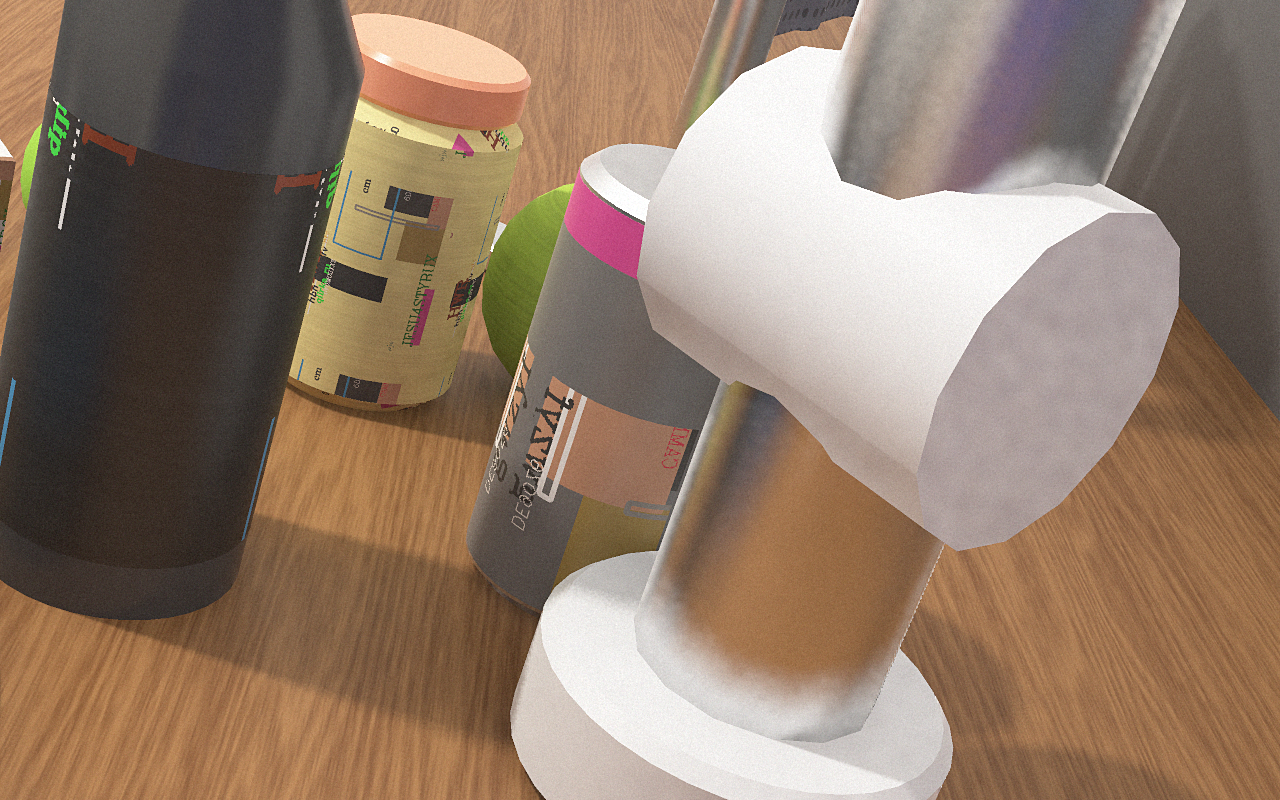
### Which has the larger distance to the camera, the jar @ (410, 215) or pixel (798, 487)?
the jar @ (410, 215)

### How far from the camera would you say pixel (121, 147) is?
about 38.2 centimetres

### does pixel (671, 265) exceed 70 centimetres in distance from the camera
no

